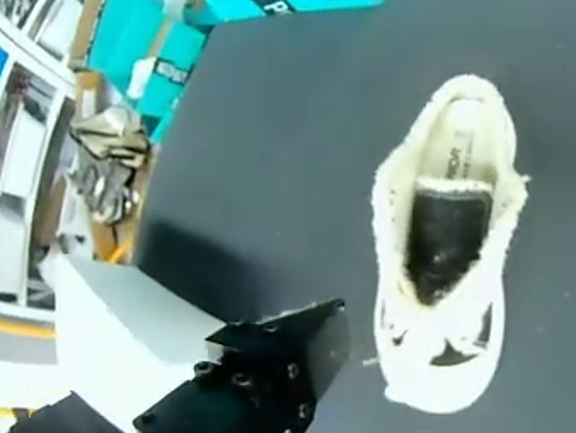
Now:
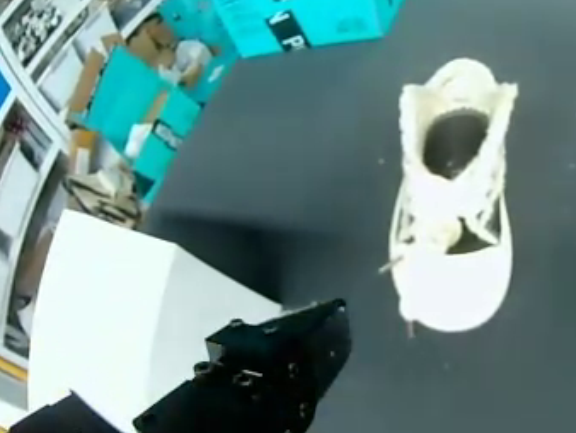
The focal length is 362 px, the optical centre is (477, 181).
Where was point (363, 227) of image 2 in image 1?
[349, 278]
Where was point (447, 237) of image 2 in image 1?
[432, 350]
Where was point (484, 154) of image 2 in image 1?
[474, 276]
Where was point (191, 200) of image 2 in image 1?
[180, 208]
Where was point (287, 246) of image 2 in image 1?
[274, 284]
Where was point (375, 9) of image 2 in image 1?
out of view
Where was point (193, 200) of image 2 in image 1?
[181, 208]
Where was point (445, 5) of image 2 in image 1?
out of view
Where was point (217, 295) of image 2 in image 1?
hidden
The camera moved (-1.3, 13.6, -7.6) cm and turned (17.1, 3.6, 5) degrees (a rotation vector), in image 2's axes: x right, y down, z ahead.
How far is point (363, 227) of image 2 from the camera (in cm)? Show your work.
In image 1: (349, 278)
Lens distortion: too large to triangulate
Depth ≈ 32.7 cm
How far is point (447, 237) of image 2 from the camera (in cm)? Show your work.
In image 1: (432, 350)
Lens distortion: too large to triangulate
Depth ≈ 24.7 cm
